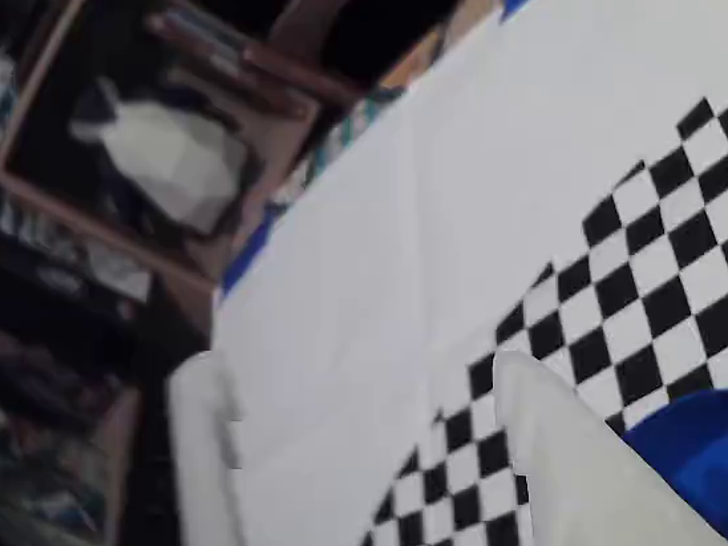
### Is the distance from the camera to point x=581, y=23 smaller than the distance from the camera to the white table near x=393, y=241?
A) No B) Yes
B

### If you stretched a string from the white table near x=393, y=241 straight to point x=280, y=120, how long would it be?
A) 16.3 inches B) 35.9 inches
B

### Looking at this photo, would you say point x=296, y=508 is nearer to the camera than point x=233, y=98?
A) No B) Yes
B

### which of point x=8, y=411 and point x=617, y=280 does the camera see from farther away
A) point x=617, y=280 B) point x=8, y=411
B

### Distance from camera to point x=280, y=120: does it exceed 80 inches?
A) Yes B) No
B

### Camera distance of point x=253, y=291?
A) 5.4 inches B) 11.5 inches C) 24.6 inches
C

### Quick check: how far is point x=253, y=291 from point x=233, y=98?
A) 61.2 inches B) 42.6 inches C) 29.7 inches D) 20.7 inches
C

